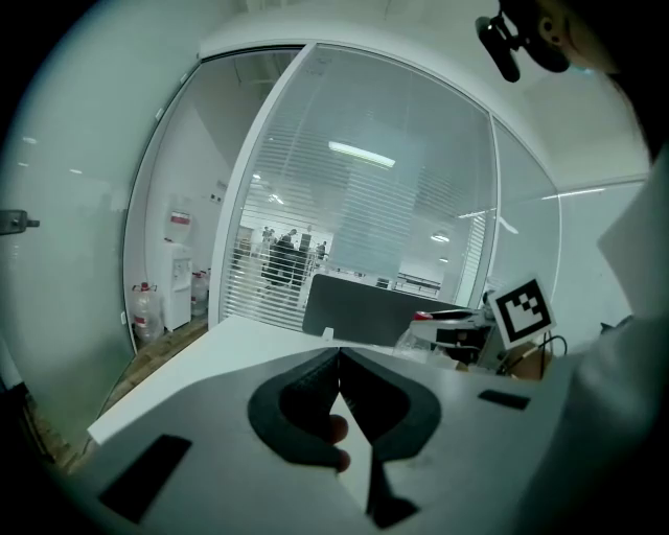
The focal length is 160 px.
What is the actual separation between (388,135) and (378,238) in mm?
493

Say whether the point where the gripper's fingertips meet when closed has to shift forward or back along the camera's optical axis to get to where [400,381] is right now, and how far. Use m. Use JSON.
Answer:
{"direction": "back", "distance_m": 0.050}

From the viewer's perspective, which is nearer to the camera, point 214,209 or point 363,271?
point 363,271

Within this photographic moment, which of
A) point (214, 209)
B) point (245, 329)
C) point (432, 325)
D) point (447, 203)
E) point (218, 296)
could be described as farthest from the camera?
point (214, 209)

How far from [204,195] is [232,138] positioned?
0.94m

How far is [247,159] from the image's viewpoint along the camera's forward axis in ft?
1.68

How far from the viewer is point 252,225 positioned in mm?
585

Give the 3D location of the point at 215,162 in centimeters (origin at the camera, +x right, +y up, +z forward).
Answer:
(-156.0, 136.1, 150.6)

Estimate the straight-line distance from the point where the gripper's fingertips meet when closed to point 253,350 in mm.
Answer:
444

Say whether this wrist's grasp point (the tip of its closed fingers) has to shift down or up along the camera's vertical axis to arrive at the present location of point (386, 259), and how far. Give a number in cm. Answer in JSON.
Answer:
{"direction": "up", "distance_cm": 8.8}

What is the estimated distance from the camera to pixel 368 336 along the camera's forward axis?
1.970ft

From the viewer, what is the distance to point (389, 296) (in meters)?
0.59

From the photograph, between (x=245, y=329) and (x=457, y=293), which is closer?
(x=245, y=329)

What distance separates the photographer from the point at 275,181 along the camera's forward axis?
572mm

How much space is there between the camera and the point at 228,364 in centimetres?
32.3

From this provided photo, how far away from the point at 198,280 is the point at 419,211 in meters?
2.24

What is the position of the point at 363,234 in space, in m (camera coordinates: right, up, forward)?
(0.108, 0.136, 0.632)

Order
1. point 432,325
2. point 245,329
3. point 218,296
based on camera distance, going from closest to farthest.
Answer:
point 432,325 → point 245,329 → point 218,296

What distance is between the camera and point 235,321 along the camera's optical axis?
0.53 m

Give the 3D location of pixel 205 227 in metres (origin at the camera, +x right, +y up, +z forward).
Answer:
(-1.677, 0.517, 1.635)

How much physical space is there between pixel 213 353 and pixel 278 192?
1.977 feet

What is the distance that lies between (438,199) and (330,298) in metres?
0.66

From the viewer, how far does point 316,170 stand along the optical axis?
0.58 meters

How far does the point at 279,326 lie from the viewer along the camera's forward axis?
2.041ft

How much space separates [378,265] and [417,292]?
0.23 meters

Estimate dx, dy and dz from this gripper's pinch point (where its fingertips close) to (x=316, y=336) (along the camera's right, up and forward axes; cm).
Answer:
(-8.9, -21.9, 47.6)

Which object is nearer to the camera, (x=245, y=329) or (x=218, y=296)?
(x=245, y=329)
